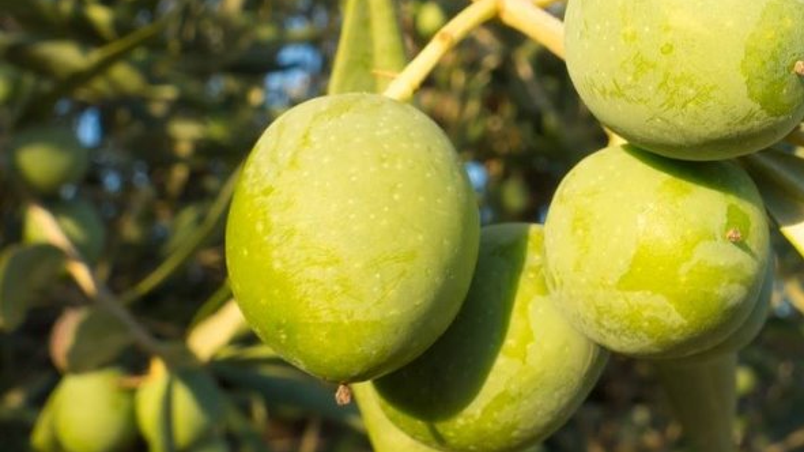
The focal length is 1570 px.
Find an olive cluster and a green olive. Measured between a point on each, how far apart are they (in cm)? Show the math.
Olive cluster: pixel (607, 233), depth: about 12.6 cm
Green olive: pixel (353, 234), depth: about 12.2 cm
Difference in the image plane: about 2.0 cm
Depth difference = 12.6 - 12.2 = 0.4 cm
Straight-line distance = sqrt(difference in the image plane^2 + depth difference^2) = sqrt(2.0^2 + 0.4^2) = 2.0 cm
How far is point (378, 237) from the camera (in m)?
0.12
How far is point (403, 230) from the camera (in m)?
0.12
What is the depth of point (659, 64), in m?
0.12
